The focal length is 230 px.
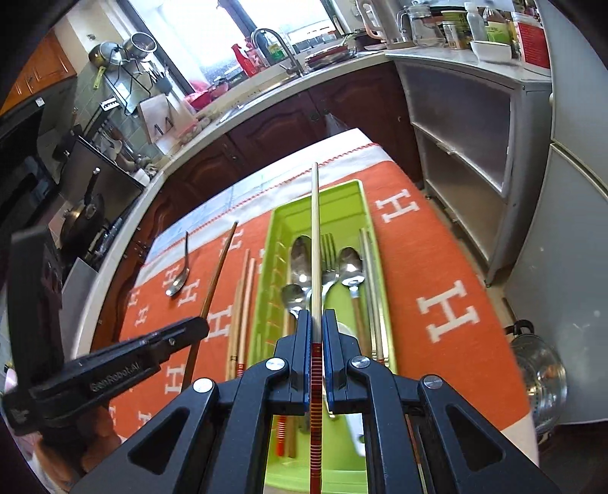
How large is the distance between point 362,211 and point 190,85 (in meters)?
1.564

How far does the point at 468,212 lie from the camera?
28.39 inches

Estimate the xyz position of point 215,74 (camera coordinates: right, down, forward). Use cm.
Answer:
(-63.7, -119.2, 104.4)

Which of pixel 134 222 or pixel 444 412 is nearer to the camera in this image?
pixel 444 412

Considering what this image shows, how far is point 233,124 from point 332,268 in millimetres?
825

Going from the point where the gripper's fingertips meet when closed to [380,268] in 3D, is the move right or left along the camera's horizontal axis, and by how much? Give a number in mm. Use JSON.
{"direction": "right", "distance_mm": 50}

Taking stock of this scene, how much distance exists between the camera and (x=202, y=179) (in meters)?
0.920

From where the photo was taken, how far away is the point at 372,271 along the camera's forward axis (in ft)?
0.741

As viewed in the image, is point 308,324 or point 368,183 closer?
point 308,324

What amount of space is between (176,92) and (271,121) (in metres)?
0.849

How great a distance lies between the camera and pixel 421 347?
17.0 centimetres

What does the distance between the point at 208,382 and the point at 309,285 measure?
0.596 feet

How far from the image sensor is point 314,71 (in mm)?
816

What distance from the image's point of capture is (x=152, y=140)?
82.7 cm

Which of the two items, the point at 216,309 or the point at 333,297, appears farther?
the point at 216,309

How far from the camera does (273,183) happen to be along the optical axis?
444mm

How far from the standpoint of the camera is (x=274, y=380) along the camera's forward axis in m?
0.072

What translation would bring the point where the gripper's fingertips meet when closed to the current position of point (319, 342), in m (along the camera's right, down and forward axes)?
(0.001, 0.004, -0.018)

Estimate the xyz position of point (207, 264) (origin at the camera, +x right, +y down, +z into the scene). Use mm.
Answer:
(-184, 7, 374)

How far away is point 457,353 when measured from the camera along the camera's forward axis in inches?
5.99

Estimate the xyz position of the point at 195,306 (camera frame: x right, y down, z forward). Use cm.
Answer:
(-18.3, 7.2, 32.4)

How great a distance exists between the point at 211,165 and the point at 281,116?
36.1 cm

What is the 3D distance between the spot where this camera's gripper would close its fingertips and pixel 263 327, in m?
0.092

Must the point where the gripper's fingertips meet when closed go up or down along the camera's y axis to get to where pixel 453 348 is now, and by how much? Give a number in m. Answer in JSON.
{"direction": "down", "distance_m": 0.035}

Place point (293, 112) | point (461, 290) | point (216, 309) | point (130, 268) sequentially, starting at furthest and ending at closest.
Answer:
point (293, 112) → point (130, 268) → point (216, 309) → point (461, 290)

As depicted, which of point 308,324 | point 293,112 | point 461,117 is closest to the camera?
point 308,324

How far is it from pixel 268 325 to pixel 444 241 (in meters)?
0.195
